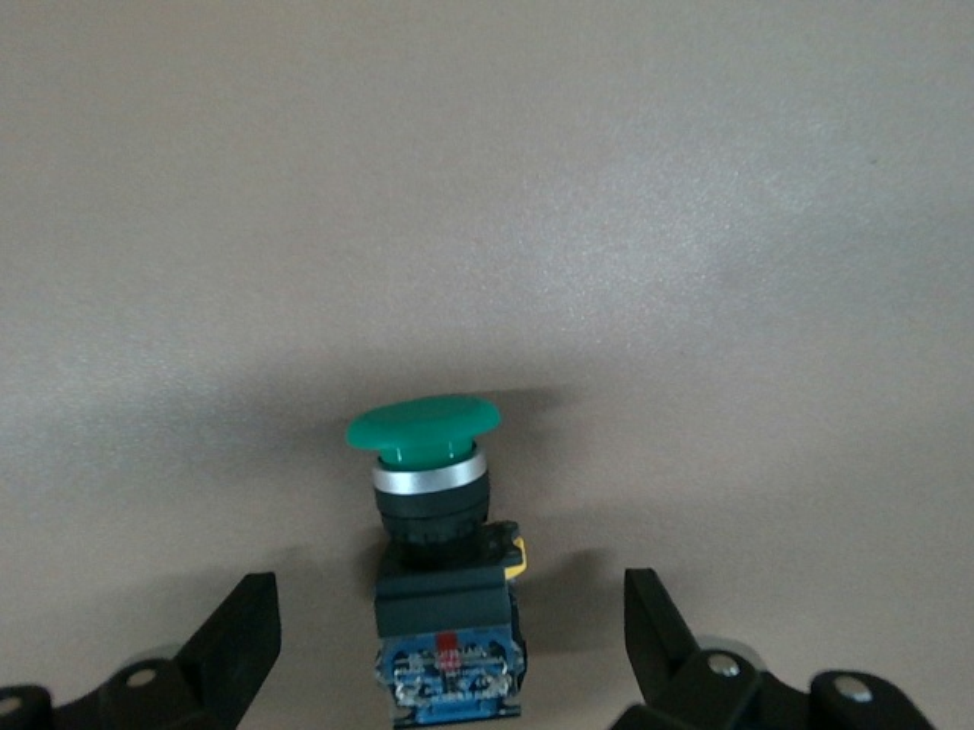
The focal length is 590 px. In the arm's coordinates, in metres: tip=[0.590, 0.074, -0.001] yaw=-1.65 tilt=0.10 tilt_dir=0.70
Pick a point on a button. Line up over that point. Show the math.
Button: at (442, 609)
Spot straight below the gripper: (451, 581)
Offset right in the picture ≈ 0.001 m
Offset up in the picture ≈ 0.001 m
Picture right, in the arm's axes = (cos(yaw), sin(yaw)) = (cos(-1.65), sin(-1.65)) = (-0.079, -0.997)
Picture up, in the arm's axes = (-sin(yaw), cos(yaw)) = (0.997, -0.079)
Move = offset right * picture right + offset up * picture up = 0.001 * (-0.079, -0.997) + 0.001 * (0.997, -0.079) = (0.001, -0.001) m
Target = tip + move = (0.590, 0.074) + (0.001, -0.001) = (0.591, 0.073) m
Length of the move = sqrt(0.001^2 + (-0.001)^2) = 0.001 m
Lined up before moving (within 0.02 m)? 0.001 < 0.02, so yes
